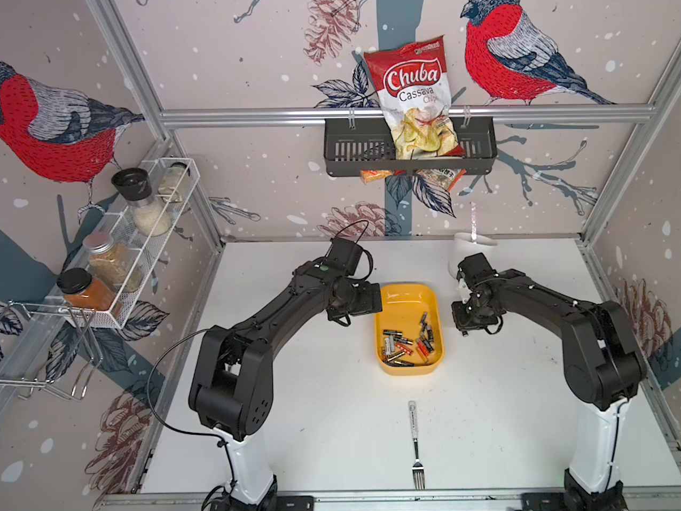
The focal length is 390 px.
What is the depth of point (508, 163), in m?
1.11
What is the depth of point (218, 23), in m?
0.82
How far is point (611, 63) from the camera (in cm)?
89.2
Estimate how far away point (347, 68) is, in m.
0.90
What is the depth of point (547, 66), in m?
0.90
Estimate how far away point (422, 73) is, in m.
0.85
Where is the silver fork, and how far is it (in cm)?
(418, 472), 80.1 cm
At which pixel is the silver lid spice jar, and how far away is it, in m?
(109, 260), 0.651 m
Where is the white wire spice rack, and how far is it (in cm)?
(113, 261), 65.6 cm
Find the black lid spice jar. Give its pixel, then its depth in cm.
(151, 217), 78.2 cm
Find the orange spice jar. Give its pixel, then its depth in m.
(79, 288), 0.599 m
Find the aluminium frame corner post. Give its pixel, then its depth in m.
(157, 106), 0.921 m
